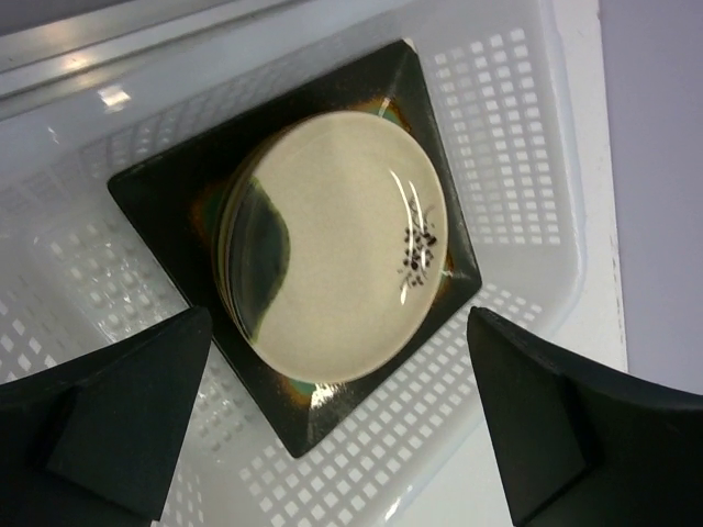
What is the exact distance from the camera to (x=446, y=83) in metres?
0.306

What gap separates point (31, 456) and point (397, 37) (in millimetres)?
269

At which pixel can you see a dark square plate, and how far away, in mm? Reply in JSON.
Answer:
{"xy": [165, 198], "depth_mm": 205}

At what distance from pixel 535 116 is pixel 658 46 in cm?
27.7

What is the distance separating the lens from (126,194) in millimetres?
195

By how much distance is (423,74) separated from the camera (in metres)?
0.309

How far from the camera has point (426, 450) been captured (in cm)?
26.8

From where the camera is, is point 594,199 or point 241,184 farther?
point 594,199

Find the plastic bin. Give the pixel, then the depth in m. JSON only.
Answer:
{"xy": [516, 143], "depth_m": 0.304}

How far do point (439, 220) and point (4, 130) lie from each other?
21.4 centimetres

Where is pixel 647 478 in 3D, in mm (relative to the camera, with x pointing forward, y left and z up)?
(62, -43, -30)

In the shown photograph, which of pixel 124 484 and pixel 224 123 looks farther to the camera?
pixel 224 123

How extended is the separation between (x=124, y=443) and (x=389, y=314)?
0.187 m

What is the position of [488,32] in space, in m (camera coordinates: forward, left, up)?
(0.267, -0.084, 0.149)

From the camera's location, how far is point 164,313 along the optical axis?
0.829 ft

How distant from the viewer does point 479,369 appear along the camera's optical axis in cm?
13.8

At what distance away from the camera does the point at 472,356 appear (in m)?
0.146

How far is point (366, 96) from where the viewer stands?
0.261 meters

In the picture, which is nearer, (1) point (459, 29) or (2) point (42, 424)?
(2) point (42, 424)
